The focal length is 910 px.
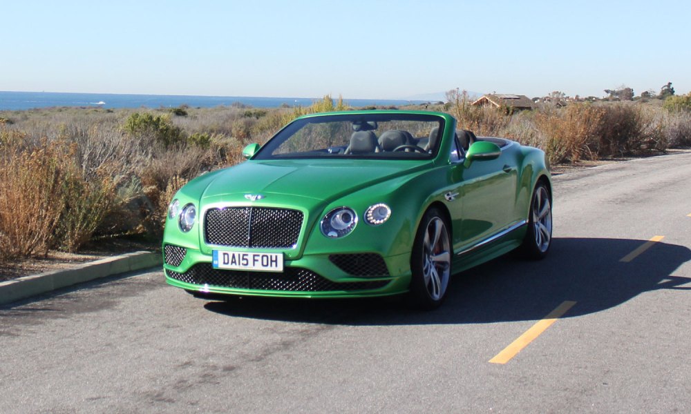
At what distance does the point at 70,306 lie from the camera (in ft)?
23.6

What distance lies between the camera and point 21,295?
7.42m

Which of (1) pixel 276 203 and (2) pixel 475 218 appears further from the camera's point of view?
(2) pixel 475 218

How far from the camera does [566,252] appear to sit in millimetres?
9781

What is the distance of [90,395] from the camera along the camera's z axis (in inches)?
195

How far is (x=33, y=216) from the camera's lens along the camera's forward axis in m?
8.55

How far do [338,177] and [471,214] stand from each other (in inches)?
56.5

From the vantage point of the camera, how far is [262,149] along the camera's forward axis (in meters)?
8.26

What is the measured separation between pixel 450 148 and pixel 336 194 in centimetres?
162

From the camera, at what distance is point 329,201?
637 cm

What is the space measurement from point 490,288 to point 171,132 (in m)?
14.9

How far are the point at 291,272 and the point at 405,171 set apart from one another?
1.33 meters

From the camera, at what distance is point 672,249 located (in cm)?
984

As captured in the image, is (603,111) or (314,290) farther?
(603,111)

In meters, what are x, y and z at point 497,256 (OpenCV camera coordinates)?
(1.41, 0.46, 8.41)

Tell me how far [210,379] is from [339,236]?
58.8 inches

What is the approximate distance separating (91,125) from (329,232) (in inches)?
573

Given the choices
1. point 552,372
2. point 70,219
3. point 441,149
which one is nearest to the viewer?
point 552,372

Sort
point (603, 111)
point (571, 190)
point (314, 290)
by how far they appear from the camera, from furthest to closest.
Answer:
point (603, 111), point (571, 190), point (314, 290)

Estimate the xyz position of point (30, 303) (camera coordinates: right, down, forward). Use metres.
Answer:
(-2.53, 0.77, 7.27)

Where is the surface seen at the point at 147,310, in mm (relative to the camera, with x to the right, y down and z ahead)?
(-1534, 806, 7031)

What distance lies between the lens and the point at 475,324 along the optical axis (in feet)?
21.4
